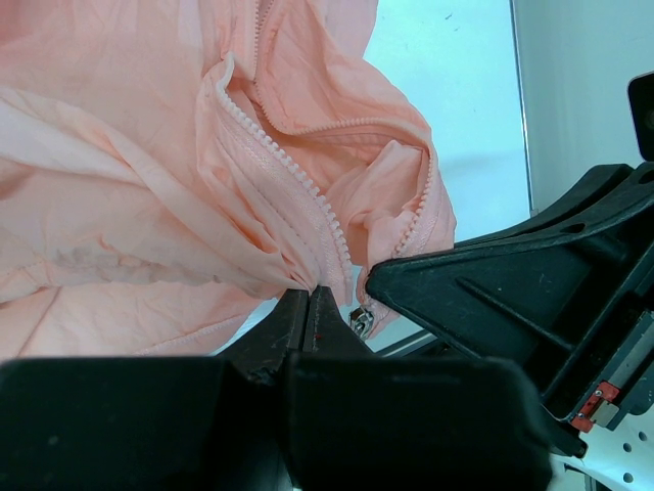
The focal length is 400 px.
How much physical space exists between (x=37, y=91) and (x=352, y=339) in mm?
259

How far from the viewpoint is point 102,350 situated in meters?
0.265

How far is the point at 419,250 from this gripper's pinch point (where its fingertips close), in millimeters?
49

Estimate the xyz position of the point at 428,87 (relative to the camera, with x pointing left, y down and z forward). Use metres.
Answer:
(-0.111, -0.176, 0.435)

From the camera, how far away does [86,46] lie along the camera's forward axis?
0.250 m

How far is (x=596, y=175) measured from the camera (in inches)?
6.86

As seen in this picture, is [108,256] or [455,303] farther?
[108,256]

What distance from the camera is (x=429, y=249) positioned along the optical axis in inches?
6.57

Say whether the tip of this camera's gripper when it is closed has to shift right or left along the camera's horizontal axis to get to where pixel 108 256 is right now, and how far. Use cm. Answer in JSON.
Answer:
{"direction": "left", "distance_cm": 12.0}

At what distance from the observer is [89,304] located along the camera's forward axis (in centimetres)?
25.9

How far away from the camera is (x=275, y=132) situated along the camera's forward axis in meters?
0.293

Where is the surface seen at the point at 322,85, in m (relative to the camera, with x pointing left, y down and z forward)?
(0.003, -0.118, 0.289)

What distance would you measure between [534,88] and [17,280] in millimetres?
617

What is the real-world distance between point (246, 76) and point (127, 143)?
0.339 feet

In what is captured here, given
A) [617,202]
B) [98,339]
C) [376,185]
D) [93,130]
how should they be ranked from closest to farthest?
[617,202] < [376,185] < [93,130] < [98,339]

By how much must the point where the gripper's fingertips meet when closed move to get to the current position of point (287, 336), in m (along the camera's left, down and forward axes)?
(0.003, 0.004, -0.056)

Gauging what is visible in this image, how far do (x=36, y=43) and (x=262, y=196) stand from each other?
0.193 metres

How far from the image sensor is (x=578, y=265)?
157mm

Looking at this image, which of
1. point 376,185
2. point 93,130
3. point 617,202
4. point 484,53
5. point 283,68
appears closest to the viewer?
point 617,202

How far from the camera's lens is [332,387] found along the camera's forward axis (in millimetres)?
33

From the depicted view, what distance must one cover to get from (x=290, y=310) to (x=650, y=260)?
0.428 feet

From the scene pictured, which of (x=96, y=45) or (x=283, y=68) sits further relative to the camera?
(x=283, y=68)

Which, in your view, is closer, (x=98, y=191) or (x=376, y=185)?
(x=376, y=185)

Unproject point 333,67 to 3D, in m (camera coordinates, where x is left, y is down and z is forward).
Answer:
(-0.005, -0.127, 0.278)

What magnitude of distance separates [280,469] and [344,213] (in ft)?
0.397

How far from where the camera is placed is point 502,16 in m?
0.508

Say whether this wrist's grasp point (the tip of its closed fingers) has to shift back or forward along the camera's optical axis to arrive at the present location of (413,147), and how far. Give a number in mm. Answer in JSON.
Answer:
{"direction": "forward", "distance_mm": 52}
